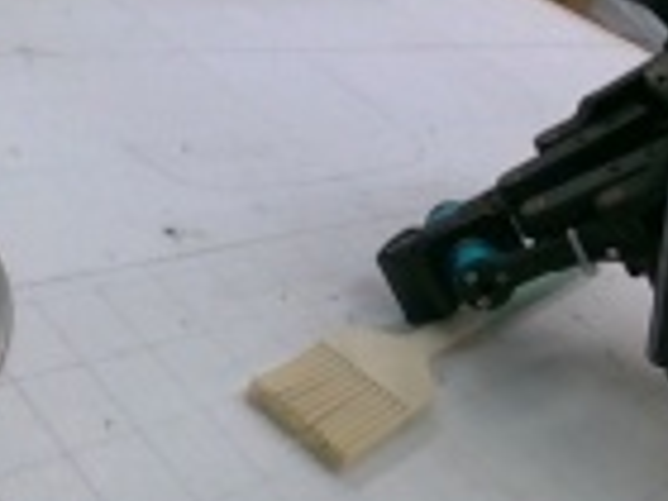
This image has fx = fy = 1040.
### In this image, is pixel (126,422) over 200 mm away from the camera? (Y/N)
Y.

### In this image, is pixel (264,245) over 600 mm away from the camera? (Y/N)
N.

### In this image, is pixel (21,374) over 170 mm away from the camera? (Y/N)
Y.

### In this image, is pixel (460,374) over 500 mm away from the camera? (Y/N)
N.

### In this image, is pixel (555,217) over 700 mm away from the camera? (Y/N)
N.

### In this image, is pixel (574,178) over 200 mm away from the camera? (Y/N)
Y.

